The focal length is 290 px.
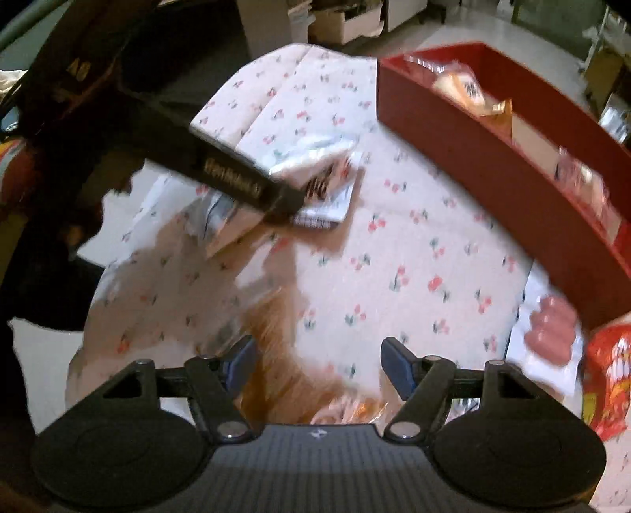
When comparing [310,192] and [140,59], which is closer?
[310,192]

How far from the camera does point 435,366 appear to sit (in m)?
0.086

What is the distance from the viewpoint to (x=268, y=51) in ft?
1.292

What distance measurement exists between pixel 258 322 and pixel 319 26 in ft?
2.609

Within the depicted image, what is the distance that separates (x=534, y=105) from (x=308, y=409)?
1.268 ft

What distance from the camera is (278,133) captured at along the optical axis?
26.1cm

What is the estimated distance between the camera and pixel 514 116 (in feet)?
0.849

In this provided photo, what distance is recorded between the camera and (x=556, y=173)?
0.215 meters

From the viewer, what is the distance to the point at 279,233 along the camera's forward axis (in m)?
0.216

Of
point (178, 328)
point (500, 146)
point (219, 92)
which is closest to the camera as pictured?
point (500, 146)

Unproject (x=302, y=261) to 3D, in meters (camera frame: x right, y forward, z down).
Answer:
(-0.010, 0.206, -0.010)

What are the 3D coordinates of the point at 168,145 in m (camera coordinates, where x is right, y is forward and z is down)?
(-0.054, 0.090, -0.047)

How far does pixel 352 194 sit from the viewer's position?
0.737 ft

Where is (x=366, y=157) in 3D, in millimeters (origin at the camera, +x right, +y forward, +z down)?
(43, 241, -103)

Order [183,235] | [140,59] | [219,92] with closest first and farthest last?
1. [183,235]
2. [219,92]
3. [140,59]

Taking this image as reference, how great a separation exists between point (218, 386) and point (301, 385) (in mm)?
109

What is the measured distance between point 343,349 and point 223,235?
108mm

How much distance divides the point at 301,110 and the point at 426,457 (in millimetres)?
311

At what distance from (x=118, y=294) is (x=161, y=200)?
91mm

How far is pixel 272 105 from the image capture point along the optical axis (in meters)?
0.283

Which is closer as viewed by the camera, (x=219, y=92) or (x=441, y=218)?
(x=441, y=218)

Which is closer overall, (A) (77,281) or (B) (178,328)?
(B) (178,328)

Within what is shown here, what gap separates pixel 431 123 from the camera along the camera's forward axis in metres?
0.203
